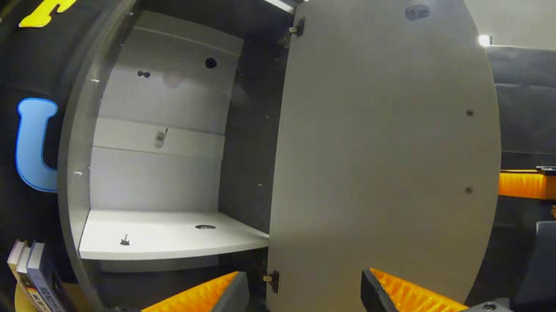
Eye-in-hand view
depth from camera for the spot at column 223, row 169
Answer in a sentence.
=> Seen from the camera, the spot at column 223, row 169 lies at a depth of 65.0 cm.
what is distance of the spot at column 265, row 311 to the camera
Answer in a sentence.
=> The picture puts the spot at column 265, row 311 at a depth of 41.6 cm.
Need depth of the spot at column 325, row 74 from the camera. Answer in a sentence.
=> From the lens, the spot at column 325, row 74 is about 39.1 cm away.
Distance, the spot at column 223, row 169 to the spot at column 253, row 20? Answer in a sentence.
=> The spot at column 253, row 20 lies at a distance from the spot at column 223, row 169 of about 48.5 cm.
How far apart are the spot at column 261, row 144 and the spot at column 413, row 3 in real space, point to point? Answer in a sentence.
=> The segment joining the spot at column 261, row 144 and the spot at column 413, row 3 has a length of 44.0 cm.
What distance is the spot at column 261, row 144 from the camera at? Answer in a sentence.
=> The range from the camera to the spot at column 261, row 144 is 51.2 cm.
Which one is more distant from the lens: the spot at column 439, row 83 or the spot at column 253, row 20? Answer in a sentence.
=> In this photo, of the spot at column 439, row 83 and the spot at column 253, row 20, the more distant one is the spot at column 253, row 20.
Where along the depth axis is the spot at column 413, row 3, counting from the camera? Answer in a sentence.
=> The spot at column 413, row 3 has a depth from the camera of 26.2 cm.
